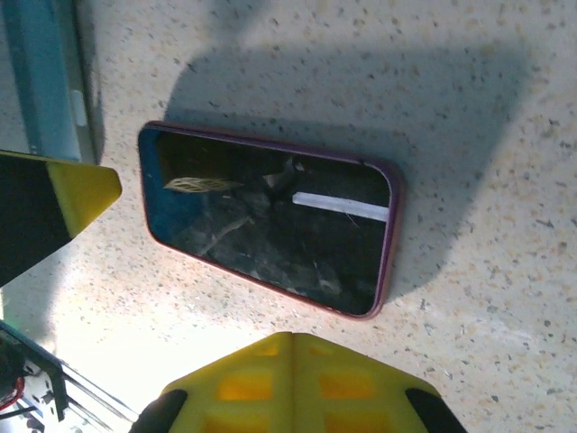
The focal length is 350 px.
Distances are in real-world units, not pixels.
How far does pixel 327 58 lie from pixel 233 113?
0.182 feet

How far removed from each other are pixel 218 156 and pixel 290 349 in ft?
0.393

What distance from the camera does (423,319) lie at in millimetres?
153

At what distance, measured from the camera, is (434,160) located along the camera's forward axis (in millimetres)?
135

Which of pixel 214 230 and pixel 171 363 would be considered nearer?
pixel 214 230

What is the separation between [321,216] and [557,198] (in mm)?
85

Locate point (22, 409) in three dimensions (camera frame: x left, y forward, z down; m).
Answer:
(0.331, 0.433, 0.235)

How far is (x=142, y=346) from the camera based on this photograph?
0.899 ft

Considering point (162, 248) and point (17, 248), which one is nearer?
point (17, 248)

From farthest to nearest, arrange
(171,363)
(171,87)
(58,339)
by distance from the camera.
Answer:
(58,339) > (171,363) > (171,87)

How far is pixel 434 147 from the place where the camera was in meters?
0.134

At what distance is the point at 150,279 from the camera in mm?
248

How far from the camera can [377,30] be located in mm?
135

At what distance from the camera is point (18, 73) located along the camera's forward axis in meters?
0.266

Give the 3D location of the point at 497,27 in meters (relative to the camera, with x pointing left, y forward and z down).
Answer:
(-0.069, 0.116, -0.064)

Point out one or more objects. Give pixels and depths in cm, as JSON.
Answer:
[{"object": "yellow-and-black wedge", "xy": [71, 194], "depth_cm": 15.5}]

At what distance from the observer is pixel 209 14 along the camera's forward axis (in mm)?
172

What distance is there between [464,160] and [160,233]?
168mm
